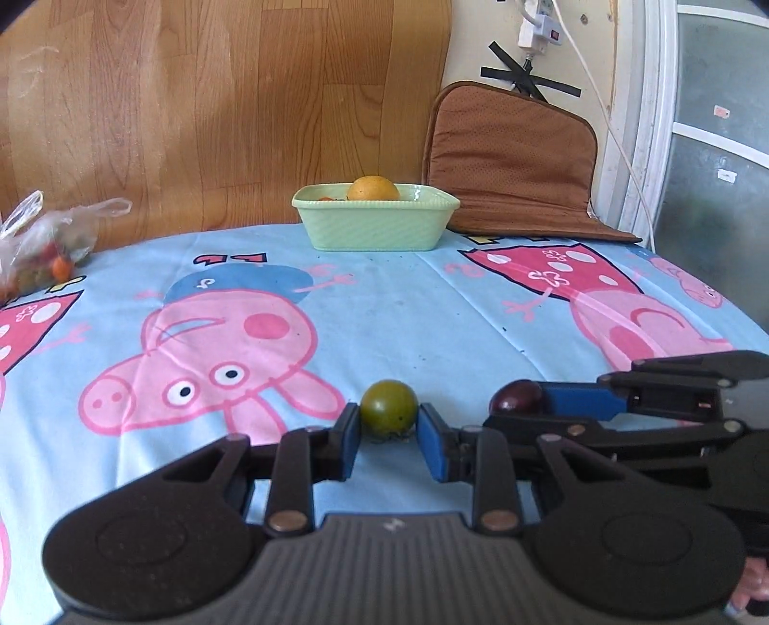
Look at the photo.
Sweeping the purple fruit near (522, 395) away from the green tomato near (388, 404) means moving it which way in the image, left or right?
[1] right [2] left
1
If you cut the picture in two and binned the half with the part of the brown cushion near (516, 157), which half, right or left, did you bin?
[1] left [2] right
2
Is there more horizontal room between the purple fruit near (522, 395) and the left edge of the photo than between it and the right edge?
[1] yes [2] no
1
